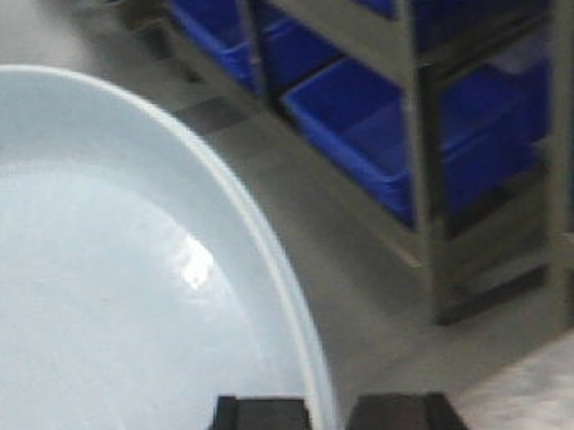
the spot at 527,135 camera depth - 158 centimeters.
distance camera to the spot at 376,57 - 136 centimeters.
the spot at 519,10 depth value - 133 centimeters.
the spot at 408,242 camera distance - 155 centimeters.
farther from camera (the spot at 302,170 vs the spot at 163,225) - The spot at 302,170.
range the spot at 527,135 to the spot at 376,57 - 40 centimeters.
